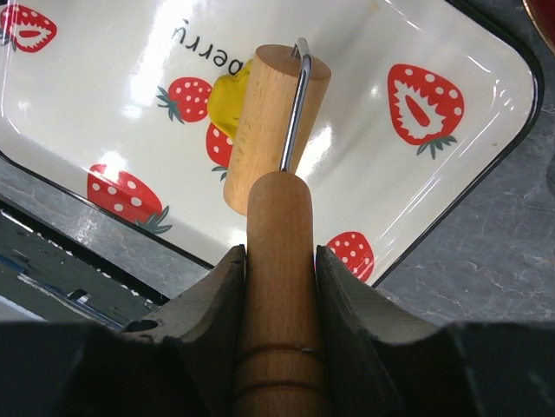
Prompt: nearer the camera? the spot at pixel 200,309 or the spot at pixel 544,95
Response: The spot at pixel 200,309

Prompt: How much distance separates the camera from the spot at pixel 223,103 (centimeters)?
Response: Roughly 26.1 centimetres

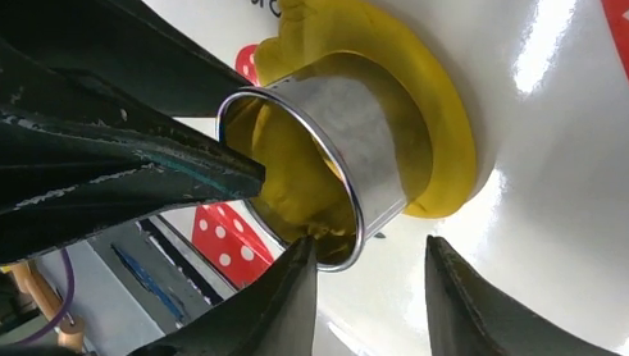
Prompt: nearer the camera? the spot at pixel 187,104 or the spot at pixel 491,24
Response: The spot at pixel 491,24

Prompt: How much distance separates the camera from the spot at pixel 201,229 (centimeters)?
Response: Roughly 31.4 centimetres

